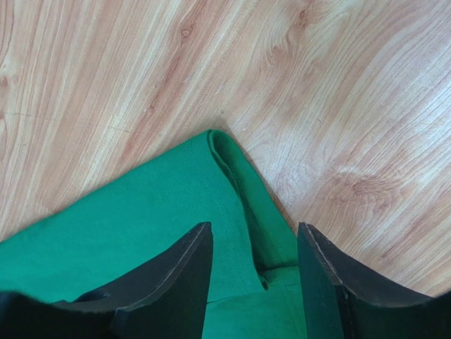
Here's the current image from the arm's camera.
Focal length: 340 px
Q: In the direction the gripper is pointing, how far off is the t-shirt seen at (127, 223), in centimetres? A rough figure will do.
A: About 7 centimetres, forward only.
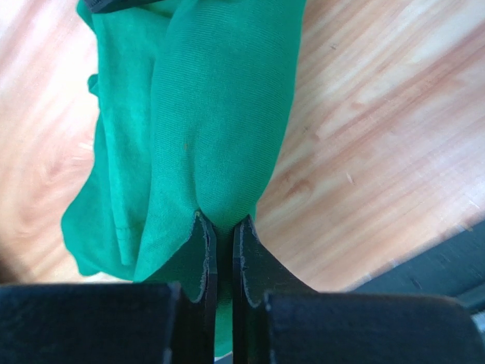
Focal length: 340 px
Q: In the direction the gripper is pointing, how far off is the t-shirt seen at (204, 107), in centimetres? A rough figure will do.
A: About 2 centimetres, forward only.
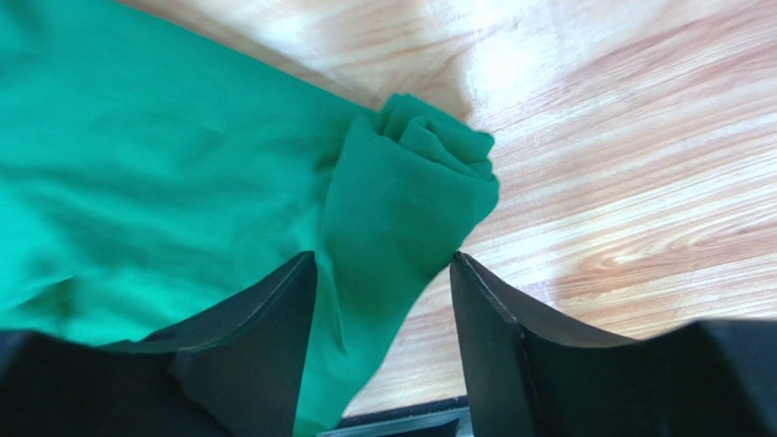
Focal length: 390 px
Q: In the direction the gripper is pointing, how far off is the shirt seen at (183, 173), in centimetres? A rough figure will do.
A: About 3 centimetres, forward only.
